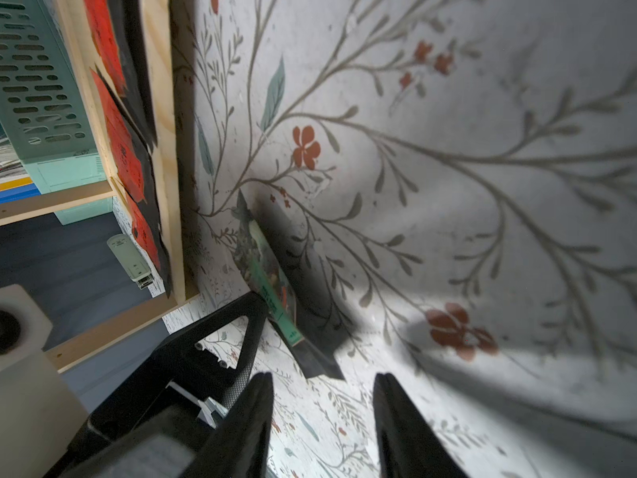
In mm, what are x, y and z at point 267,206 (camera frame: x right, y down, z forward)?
(-25, -15, 132)

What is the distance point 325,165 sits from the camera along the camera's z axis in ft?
0.309

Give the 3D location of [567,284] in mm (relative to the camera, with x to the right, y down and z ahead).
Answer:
(53, 9, 56)

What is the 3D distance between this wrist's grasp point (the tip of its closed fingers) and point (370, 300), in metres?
0.033

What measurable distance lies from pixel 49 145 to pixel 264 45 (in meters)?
0.394

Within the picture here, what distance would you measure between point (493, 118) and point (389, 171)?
0.028 meters

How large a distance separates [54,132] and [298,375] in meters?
0.410

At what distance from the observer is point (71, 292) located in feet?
2.001

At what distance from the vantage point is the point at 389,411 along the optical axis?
7.9cm

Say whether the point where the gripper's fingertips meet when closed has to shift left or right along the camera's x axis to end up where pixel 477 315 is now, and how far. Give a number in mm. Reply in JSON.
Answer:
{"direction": "right", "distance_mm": 41}

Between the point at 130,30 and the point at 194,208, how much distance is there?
0.403ft

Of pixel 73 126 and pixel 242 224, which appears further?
pixel 73 126

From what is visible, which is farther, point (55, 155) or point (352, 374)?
point (55, 155)

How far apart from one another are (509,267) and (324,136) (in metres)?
0.065

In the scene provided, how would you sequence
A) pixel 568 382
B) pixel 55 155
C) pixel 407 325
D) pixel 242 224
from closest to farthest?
pixel 568 382 < pixel 407 325 < pixel 242 224 < pixel 55 155

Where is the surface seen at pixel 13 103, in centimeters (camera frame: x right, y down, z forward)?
(-36.1, -15.0, 32.3)

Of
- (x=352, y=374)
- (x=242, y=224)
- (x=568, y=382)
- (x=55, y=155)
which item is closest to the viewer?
(x=568, y=382)

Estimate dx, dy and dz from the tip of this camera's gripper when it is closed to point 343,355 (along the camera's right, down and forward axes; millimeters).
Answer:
(9, 3, 35)

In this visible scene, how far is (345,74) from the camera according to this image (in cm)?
7.6

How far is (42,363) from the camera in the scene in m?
0.136

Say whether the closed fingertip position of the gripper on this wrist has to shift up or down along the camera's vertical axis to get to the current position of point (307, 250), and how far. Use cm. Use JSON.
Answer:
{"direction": "up", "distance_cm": 4.4}

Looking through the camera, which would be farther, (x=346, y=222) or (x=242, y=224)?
(x=242, y=224)

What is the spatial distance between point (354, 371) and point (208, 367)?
10.6 cm

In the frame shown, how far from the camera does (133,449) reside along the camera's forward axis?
0.072 m

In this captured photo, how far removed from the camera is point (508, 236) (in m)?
0.061

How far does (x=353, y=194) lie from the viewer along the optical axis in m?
0.090

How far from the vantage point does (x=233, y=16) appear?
0.101 m
